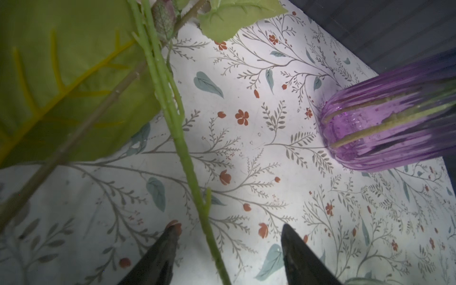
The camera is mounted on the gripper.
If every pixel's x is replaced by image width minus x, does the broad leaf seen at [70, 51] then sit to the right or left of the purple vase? right
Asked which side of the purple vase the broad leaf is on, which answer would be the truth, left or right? left
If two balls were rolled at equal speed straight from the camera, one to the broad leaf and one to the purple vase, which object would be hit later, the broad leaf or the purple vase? the purple vase
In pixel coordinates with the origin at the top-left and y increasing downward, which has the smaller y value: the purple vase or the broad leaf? the broad leaf
